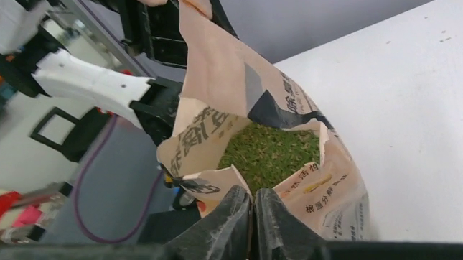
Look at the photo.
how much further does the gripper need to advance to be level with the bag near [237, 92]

4.0 cm

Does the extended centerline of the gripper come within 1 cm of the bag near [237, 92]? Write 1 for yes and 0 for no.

0

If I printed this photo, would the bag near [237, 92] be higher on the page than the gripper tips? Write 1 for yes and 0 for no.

1

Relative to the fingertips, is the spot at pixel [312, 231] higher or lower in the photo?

lower

